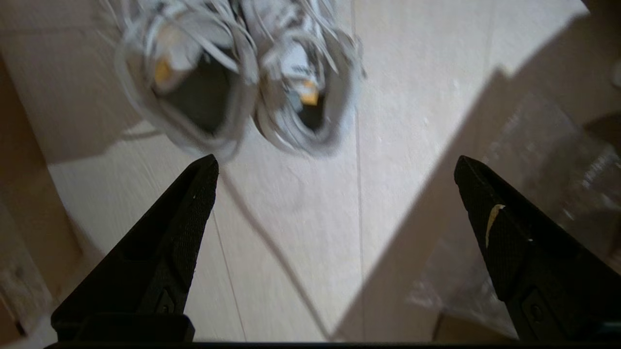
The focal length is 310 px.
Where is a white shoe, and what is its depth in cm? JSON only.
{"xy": [289, 105], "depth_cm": 35.0}
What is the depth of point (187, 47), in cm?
30.0
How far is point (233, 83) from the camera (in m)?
0.324
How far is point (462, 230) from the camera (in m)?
0.508
